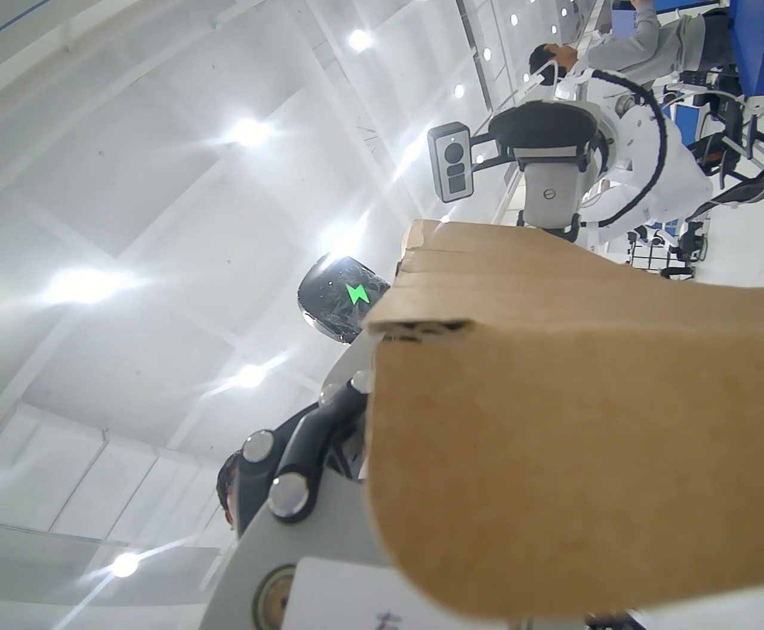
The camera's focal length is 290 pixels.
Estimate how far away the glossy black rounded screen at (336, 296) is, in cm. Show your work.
Physical size: about 16.3 cm
Edges: (316, 329), (359, 262)
Size in the image = sqrt((359 - 316)^2 + (329 - 262)^2) = 80 px
Depth = focal length * physical size / size in the image = 290 * 16.3 / 80 = 59.1 cm
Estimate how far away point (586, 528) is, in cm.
4.4
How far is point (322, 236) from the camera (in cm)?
399.2
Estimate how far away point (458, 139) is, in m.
0.252
